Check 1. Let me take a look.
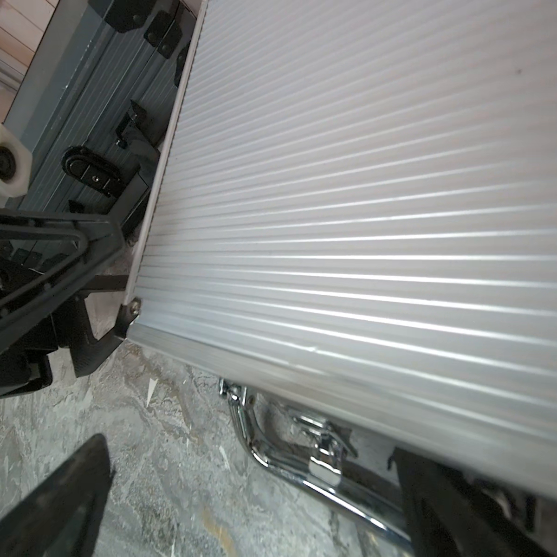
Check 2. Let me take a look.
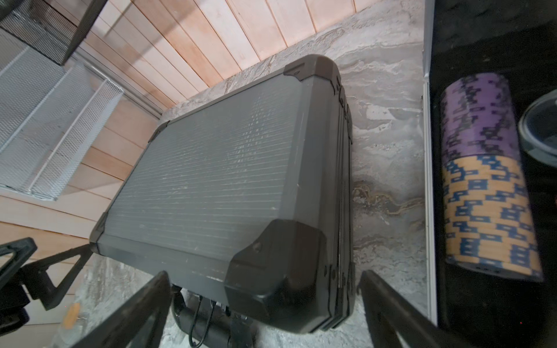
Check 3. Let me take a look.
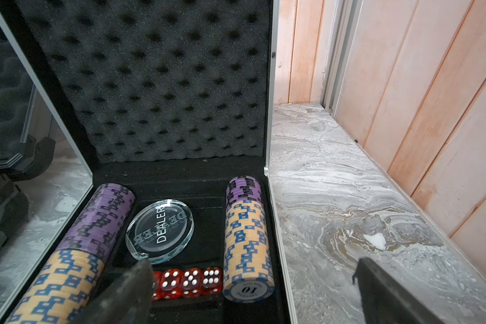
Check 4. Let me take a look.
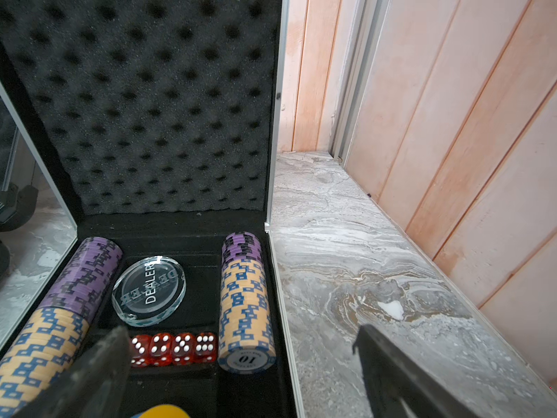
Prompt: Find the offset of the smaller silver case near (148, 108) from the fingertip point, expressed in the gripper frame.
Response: Looks like 8.2 cm left, 6.9 cm up and 14.5 cm forward.

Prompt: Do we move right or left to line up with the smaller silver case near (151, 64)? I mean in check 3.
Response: Hmm, left.

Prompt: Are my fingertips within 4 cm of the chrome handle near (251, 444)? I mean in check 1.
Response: no

